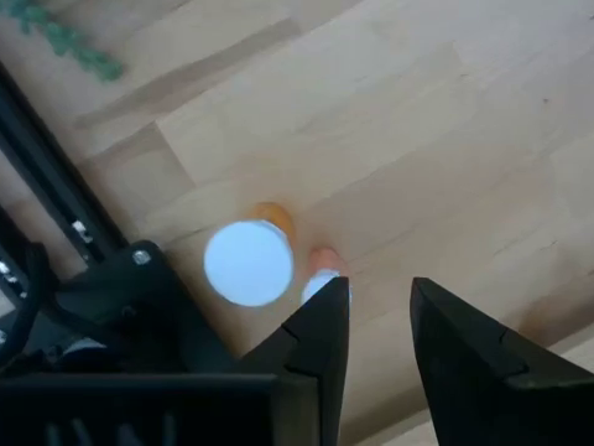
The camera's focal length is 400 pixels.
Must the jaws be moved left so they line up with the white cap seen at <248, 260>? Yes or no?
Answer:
Yes
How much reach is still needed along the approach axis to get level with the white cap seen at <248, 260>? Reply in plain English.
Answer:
The forward distance from the fingertips along the tool axis to the white cap seen at <248, 260> is 90 millimeters.
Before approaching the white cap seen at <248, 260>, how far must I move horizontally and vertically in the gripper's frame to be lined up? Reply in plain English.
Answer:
The alignment correction needed for the white cap seen at <248, 260> in the end effector's frame is 59 millimeters left and 31 millimeters down.
